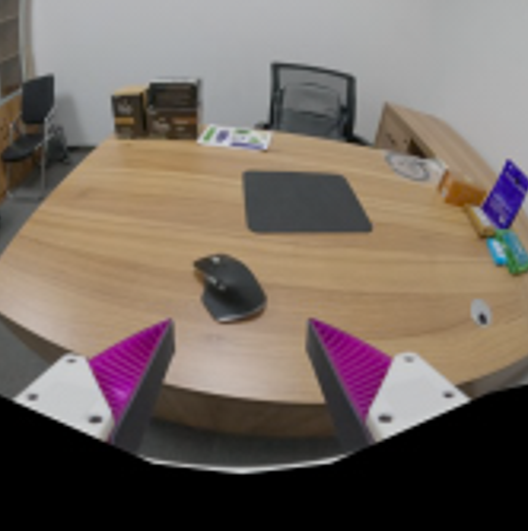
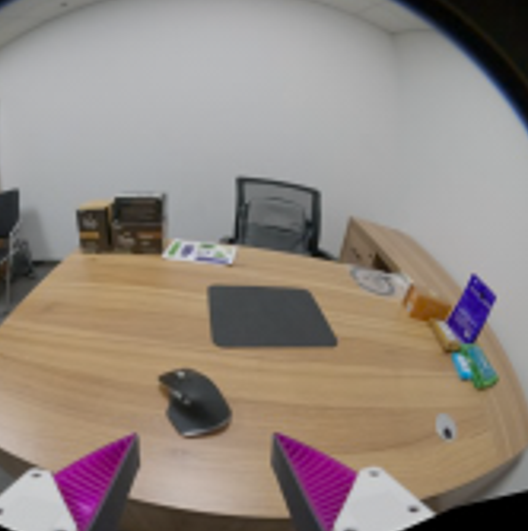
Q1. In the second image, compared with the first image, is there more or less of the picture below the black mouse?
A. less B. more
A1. A. less

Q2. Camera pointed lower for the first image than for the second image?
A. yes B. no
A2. A. yes

